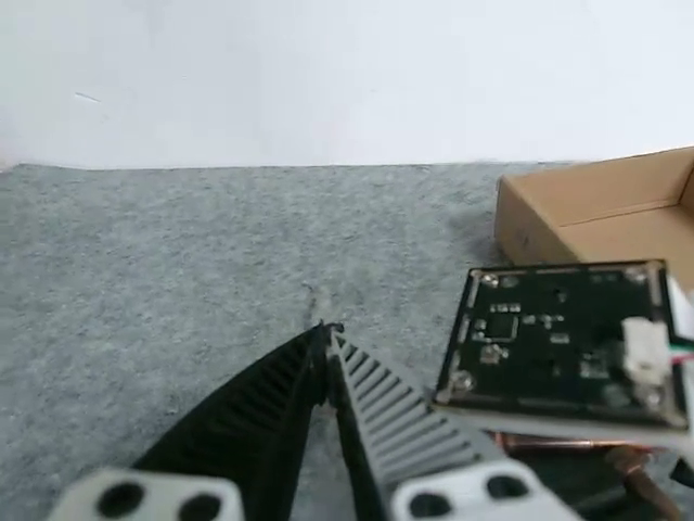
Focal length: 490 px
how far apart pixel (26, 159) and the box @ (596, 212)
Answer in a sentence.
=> I'd say 50.7 cm.
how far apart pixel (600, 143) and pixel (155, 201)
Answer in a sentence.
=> I'd say 38.1 cm.
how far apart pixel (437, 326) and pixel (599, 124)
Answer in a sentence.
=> I'd say 25.3 cm.
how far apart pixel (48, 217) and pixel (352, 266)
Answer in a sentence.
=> I'd say 26.2 cm.
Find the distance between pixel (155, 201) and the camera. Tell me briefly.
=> Somewhere near 41.5 cm.
